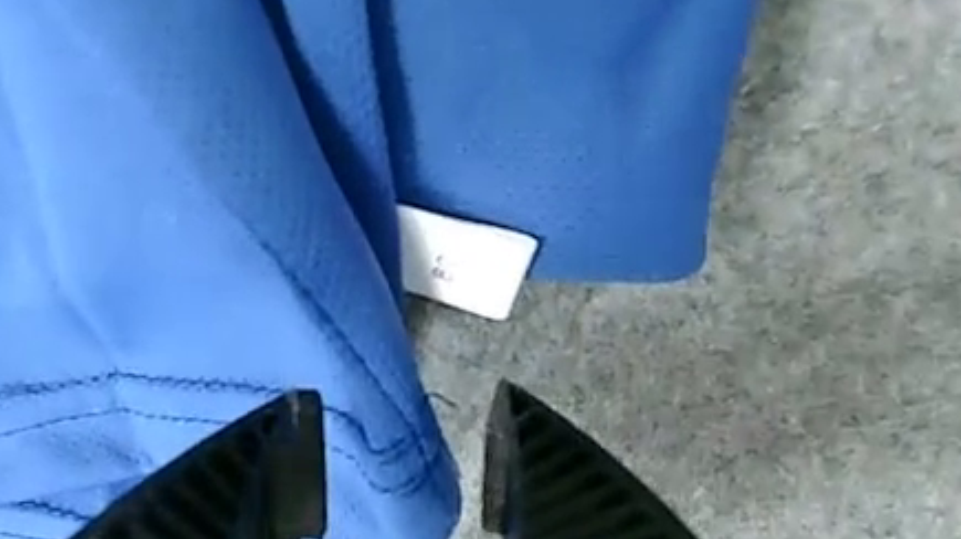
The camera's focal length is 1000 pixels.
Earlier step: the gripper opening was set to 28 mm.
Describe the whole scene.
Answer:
A piece of blue fabric with dark stitching lies on a mottled grey surface, with a small white tag sticking out from between its folds. Two dark, ridged gripper fingers reach in from the bottom of the view.
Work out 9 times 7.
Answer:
63
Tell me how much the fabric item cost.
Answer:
Can't tell from the photo.
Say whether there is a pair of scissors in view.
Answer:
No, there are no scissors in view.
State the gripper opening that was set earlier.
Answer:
28 mm
